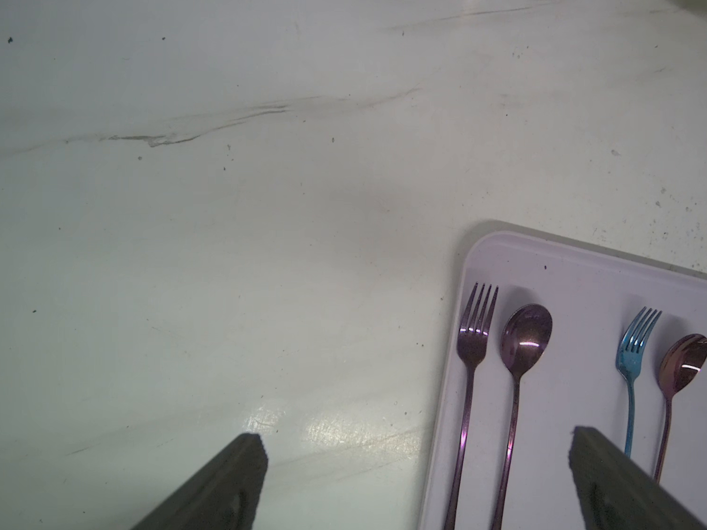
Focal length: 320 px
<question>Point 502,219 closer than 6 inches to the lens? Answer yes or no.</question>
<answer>No</answer>
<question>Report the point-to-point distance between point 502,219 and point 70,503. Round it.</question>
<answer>14 inches</answer>
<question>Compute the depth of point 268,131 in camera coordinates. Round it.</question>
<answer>9 inches</answer>
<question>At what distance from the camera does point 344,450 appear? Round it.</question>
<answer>9 inches</answer>
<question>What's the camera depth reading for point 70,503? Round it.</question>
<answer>9 inches</answer>
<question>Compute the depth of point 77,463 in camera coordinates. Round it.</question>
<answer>9 inches</answer>
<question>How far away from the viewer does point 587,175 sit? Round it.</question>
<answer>10 inches</answer>
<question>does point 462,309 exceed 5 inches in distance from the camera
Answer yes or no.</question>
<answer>Yes</answer>
